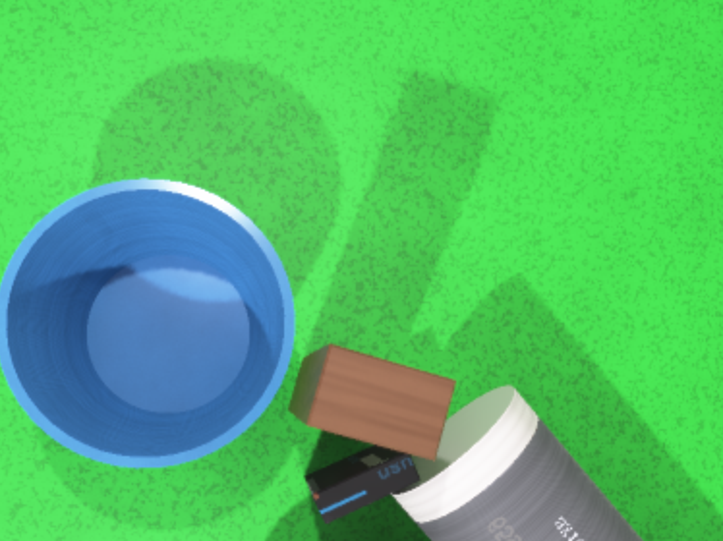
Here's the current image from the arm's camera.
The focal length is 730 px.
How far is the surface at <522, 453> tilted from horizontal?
Roughly 23 degrees

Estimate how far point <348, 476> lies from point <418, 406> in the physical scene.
Roughly 0.080 meters

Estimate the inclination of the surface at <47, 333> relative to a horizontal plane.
Roughly 78 degrees

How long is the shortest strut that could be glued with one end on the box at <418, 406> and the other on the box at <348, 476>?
Roughly 0.006 meters

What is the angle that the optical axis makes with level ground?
Roughly 78 degrees

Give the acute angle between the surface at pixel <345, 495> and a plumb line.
Roughly 89 degrees

